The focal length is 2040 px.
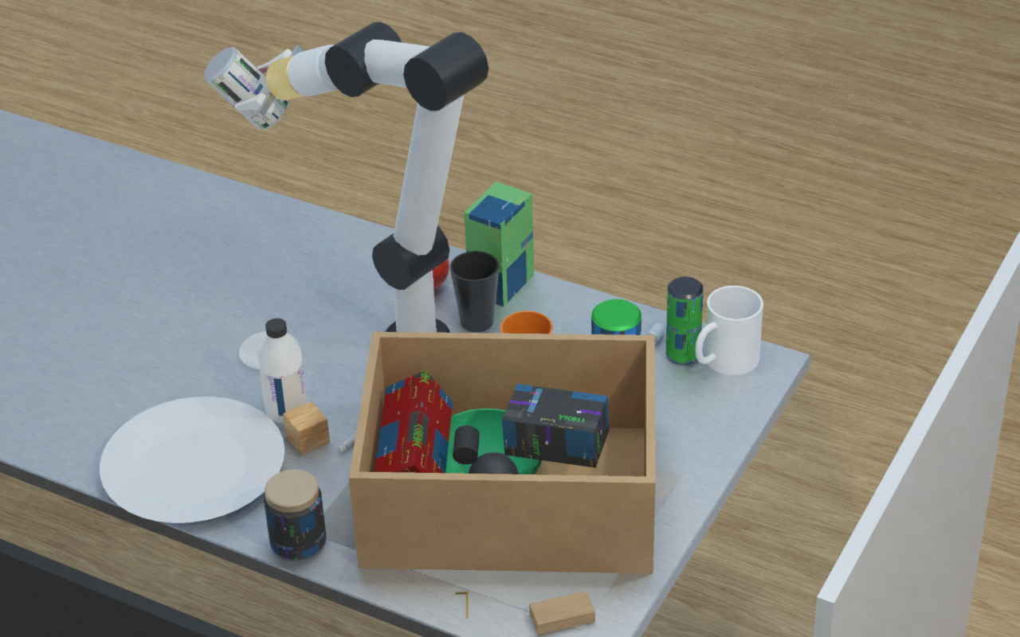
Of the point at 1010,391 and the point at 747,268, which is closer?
the point at 1010,391

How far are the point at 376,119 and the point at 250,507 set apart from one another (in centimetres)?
227.4

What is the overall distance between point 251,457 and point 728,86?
2.460m

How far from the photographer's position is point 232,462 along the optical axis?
2936 mm

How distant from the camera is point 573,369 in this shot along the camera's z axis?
2.905m

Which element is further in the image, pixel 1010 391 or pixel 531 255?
pixel 1010 391

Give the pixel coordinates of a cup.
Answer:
(475, 289)

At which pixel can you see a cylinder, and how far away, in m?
(466,444), 2.746 m

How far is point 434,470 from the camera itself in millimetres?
2773

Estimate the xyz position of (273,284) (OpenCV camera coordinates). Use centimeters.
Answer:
(-37.8, -5.4, 326.1)

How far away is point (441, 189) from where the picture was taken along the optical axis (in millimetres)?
2876

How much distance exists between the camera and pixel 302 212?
3.410 m

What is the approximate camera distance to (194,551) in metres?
3.879

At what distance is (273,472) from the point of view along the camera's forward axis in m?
2.894

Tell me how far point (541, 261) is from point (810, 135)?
2.645ft

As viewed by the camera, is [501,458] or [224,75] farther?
[224,75]

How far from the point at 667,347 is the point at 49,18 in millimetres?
2891

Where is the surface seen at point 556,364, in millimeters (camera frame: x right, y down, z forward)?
(66, 65, 2901)

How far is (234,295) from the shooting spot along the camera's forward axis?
3.243m
